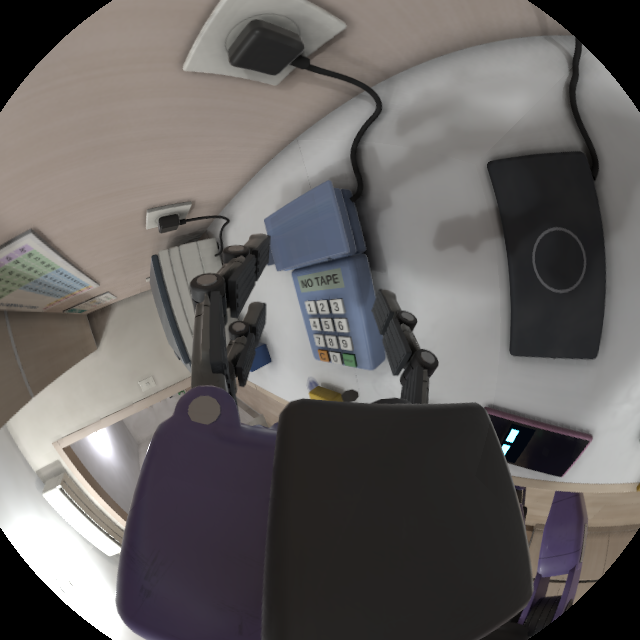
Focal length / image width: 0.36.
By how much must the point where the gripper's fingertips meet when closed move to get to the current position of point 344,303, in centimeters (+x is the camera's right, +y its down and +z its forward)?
(2.3, -0.6, 8.0)

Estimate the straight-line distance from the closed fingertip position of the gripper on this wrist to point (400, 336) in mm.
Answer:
57

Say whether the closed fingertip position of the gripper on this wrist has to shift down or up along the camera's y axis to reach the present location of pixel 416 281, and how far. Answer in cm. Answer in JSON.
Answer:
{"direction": "up", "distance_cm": 2.6}

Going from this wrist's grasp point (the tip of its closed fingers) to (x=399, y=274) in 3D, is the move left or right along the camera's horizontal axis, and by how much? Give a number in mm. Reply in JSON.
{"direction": "right", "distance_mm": 77}

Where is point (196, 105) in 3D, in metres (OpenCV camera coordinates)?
(-0.109, -0.189, 0.117)

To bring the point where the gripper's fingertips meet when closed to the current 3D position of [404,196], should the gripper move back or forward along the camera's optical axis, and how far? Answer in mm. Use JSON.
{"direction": "forward", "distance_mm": 26}

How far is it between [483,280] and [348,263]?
0.125m

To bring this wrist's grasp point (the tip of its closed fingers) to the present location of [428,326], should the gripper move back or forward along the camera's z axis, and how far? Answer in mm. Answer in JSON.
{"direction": "forward", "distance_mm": 57}

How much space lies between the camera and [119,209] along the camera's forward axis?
22.3cm

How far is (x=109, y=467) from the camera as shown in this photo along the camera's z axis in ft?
5.546

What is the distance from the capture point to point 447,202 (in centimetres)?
15.5

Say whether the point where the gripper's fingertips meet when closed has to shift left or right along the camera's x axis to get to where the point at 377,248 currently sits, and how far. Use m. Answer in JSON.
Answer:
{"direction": "right", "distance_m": 0.057}

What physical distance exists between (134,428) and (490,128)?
596.7cm

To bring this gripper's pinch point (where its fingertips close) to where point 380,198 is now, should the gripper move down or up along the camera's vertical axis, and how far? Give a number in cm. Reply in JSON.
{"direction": "up", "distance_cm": 10.8}

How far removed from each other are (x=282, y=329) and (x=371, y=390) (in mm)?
193

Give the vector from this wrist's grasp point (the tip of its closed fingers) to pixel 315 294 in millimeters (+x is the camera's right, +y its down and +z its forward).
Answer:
(-7, -18, 107)

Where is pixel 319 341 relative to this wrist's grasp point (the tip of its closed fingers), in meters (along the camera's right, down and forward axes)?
(-0.002, 0.037, 0.124)

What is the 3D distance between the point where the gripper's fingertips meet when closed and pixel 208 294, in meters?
0.086

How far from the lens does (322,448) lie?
0.020 meters

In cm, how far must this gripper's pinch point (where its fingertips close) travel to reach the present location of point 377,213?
12.2
